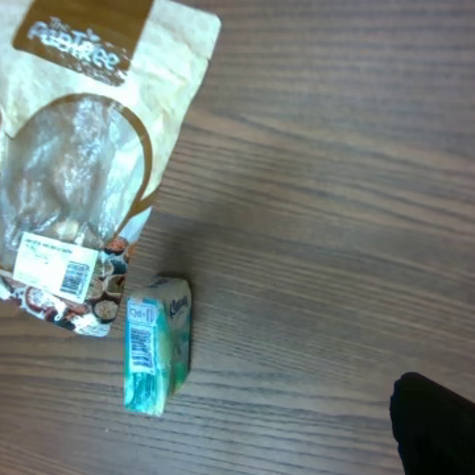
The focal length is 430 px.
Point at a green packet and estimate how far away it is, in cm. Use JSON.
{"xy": [157, 334], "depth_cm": 24.5}
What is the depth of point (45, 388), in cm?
33.0
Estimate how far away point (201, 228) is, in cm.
28.8
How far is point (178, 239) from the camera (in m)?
0.292
